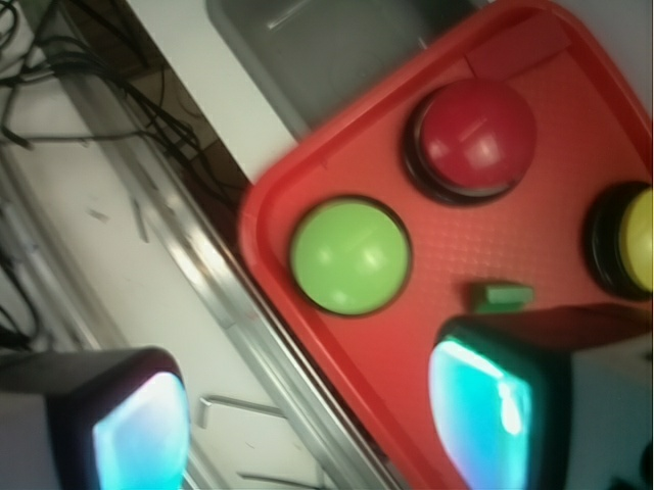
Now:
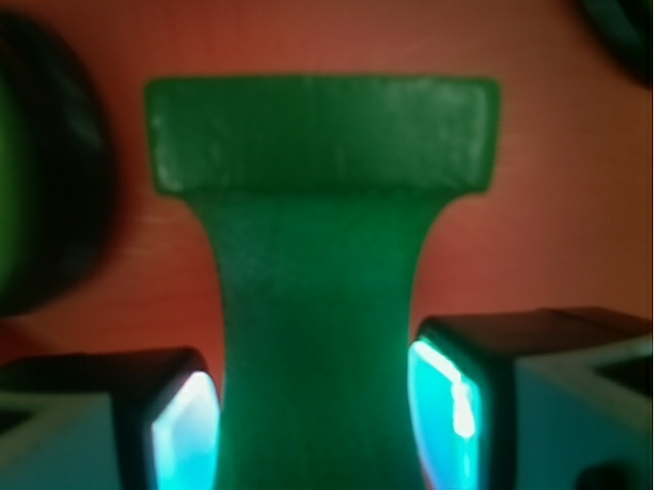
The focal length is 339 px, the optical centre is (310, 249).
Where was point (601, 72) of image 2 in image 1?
[588, 281]
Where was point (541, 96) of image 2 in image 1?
[558, 286]
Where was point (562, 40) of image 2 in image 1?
[572, 266]
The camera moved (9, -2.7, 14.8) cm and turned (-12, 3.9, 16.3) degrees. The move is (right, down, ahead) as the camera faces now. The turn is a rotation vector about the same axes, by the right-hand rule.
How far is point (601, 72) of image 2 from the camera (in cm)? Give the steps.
In image 1: (588, 281)
Lens distortion: too large to triangulate
Depth by eye: about 9.5 cm
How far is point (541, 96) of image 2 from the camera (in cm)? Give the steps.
In image 1: (558, 286)
Lens distortion: too large to triangulate
Depth by eye: about 9.6 cm
